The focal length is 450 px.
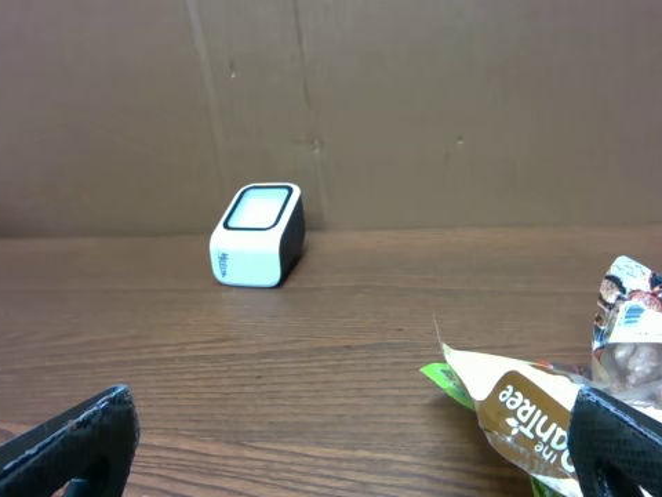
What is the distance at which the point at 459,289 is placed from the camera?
47.6 cm

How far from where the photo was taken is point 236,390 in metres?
0.379

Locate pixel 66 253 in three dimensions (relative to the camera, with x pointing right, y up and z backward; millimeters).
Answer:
(-405, -7, -701)

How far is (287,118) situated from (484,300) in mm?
353

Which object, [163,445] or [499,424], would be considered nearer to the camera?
[499,424]

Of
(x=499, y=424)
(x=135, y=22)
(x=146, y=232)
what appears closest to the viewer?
(x=499, y=424)

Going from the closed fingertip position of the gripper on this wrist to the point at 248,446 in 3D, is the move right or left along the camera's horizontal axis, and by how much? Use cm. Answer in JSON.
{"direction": "left", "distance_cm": 6.3}

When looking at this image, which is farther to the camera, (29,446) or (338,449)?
(338,449)

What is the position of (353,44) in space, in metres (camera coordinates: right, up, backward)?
(0.029, 0.252, -0.551)

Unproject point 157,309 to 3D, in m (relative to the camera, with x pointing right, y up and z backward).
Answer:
(-0.195, -0.069, -0.514)

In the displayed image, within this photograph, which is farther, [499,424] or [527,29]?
[527,29]

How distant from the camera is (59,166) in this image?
72.6 cm

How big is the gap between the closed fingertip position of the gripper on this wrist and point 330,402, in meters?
0.271

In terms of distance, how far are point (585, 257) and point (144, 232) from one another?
2.120ft

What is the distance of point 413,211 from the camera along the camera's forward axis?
62.4 cm

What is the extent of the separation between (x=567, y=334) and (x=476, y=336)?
7.9 centimetres

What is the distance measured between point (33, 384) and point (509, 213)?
570mm

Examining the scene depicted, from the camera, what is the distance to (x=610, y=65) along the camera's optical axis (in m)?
0.497

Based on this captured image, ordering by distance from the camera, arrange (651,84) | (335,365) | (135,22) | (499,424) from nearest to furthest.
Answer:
(499,424), (335,365), (651,84), (135,22)

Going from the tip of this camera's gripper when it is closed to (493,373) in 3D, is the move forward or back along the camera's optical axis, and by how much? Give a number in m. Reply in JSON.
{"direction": "forward", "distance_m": 0.159}

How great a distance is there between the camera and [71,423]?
0.077 metres

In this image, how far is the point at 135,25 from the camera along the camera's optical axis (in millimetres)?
603

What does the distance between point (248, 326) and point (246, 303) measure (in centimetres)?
4.6

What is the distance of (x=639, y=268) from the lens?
0.924 ft

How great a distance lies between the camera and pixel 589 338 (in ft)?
1.244

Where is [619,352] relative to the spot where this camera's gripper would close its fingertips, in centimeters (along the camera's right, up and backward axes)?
(17.0, -2.8, -16.6)

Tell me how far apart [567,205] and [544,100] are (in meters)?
0.140
